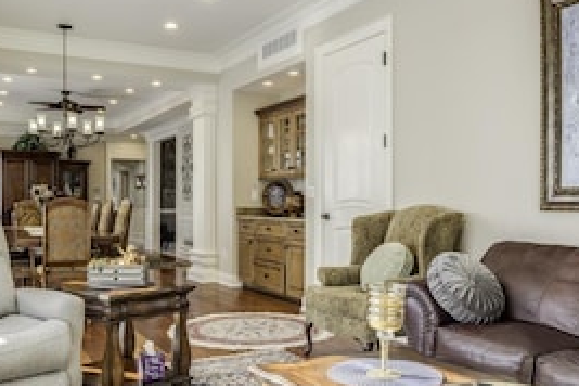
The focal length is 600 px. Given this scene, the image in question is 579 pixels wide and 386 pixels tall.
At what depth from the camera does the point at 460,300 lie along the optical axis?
2.89m

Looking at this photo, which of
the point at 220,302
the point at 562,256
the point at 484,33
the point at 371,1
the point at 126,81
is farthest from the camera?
the point at 126,81

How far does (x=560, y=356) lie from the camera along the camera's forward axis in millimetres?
2363

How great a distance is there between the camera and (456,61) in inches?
155

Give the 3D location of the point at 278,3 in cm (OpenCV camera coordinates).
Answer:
(-11, -170, 541)

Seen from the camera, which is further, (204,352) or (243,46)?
(243,46)

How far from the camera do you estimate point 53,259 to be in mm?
4793

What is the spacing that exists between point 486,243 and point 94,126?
16.9ft

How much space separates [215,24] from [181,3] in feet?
2.27

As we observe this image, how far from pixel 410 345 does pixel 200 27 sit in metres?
4.16

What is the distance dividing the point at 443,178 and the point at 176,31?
347cm

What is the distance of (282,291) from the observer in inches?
241

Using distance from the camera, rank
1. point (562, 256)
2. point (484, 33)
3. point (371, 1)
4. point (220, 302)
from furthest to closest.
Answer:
1. point (220, 302)
2. point (371, 1)
3. point (484, 33)
4. point (562, 256)

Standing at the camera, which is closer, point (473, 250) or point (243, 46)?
point (473, 250)

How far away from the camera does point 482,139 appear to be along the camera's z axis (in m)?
3.75

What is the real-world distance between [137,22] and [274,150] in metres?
2.12

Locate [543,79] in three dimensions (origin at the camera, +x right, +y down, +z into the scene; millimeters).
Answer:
(1371, -620, 3354)

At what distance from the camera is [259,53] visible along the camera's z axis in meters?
6.25

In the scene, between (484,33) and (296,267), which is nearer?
(484,33)

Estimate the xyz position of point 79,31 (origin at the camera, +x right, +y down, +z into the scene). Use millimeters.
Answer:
(-2187, -1672, 6149)

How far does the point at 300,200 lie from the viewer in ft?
22.7

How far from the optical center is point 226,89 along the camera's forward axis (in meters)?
7.13

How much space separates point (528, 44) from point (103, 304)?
269 centimetres
